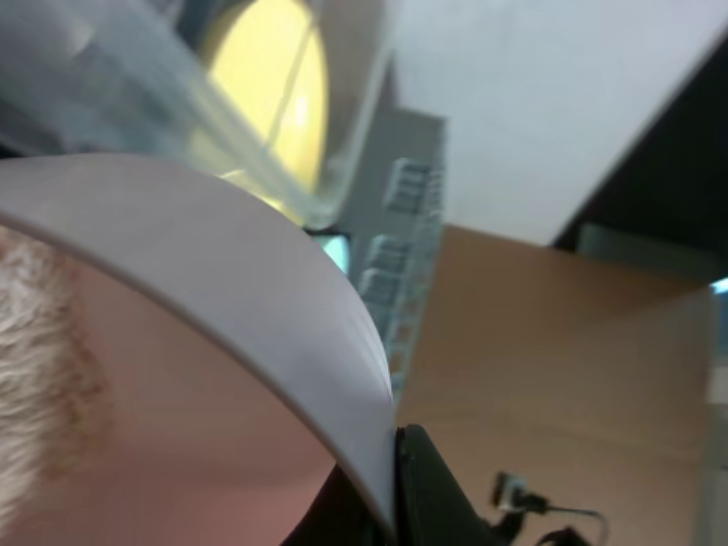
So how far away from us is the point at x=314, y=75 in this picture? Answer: Maybe 36.9 centimeters.
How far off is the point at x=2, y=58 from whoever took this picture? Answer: Close to 15.6 centimeters.
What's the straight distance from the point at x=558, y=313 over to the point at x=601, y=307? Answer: It's about 10.1 centimeters.
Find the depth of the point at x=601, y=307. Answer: Around 113.7 centimeters.
